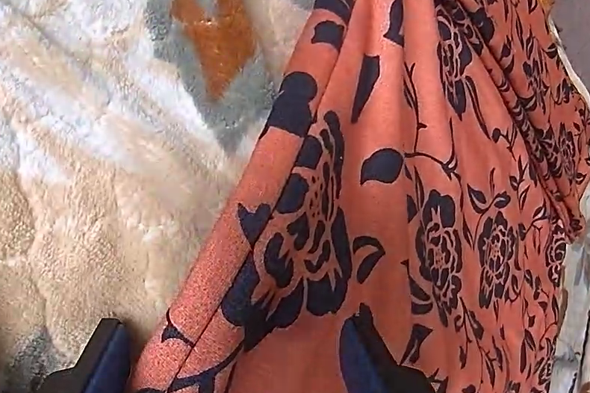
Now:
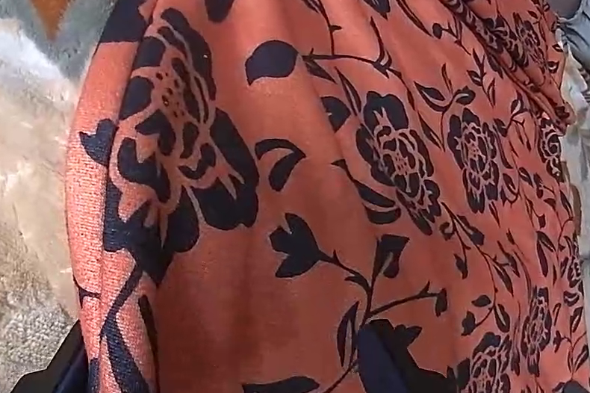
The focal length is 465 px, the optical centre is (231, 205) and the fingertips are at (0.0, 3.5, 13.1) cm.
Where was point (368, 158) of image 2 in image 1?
[420, 254]
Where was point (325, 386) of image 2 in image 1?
out of view
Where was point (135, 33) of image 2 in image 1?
[301, 128]
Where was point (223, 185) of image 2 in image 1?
[328, 278]
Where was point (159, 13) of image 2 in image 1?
[322, 114]
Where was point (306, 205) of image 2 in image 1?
[374, 296]
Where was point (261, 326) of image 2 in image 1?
[314, 391]
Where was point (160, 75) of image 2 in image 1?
[314, 179]
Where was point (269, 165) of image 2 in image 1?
[359, 260]
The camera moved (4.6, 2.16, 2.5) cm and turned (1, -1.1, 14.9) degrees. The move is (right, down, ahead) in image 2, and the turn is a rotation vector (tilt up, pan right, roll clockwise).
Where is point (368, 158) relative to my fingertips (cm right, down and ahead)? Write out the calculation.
Same point in image 1: (420, 254)
Lens distortion: too large to triangulate
Depth by eye ≈ 18.8 cm
Right of the camera ≈ 5.7 cm
Down from the camera ≈ -2.0 cm
From the fingertips = (right, down, depth) - fingertips = (5.7, -2.0, 18.8) - (0.0, 3.5, 13.1) = (5.7, -5.5, 5.7) cm
Would closing now pinch that exact spot? no
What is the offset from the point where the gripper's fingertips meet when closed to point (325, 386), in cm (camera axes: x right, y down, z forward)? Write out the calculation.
Same point in image 1: out of view, so can't triangulate
Depth by eye ≈ 14.0 cm
Right of the camera ≈ 3.0 cm
Down from the camera ≈ 5.8 cm
From the fingertips = (right, down, depth) - fingertips = (3.0, 5.8, 14.0) - (0.0, 3.5, 13.1) = (3.0, 2.3, 0.9) cm
Would closing now pinch that exact spot? no
